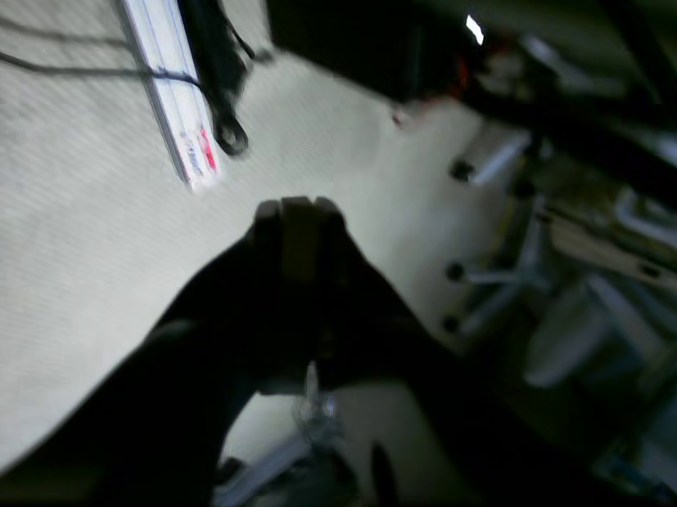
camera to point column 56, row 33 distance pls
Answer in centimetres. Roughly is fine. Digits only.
53
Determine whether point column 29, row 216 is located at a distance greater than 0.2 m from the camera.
Yes.
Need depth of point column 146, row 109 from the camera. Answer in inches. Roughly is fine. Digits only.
25
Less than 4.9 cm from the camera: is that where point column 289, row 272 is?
No.
